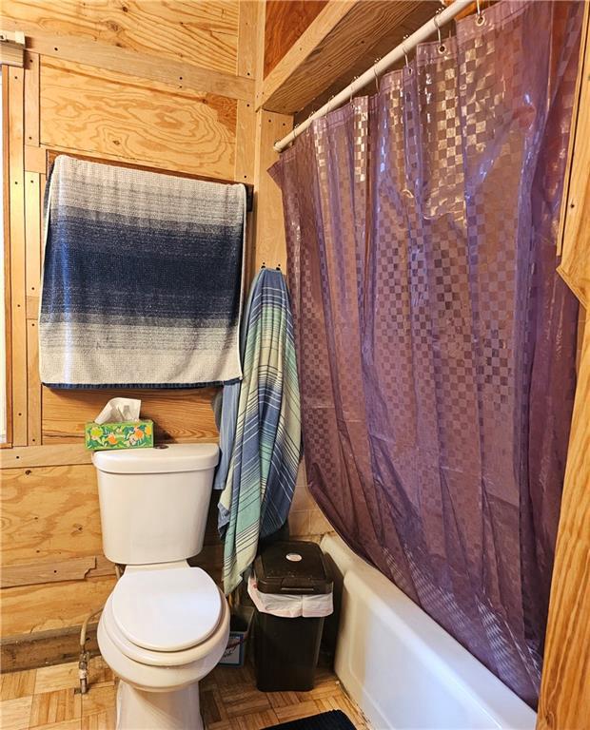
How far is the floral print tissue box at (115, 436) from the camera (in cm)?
171.3
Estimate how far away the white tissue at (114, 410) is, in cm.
177.4
